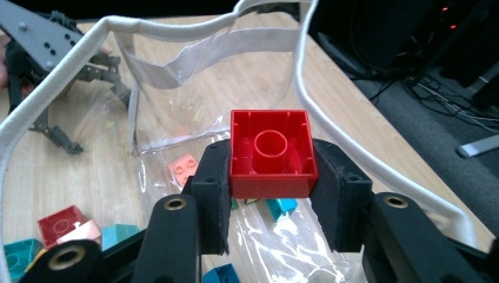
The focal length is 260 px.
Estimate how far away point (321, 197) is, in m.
0.085
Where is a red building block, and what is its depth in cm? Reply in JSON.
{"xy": [272, 166], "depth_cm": 9.5}
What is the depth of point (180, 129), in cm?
36.2
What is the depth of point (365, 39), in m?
1.484
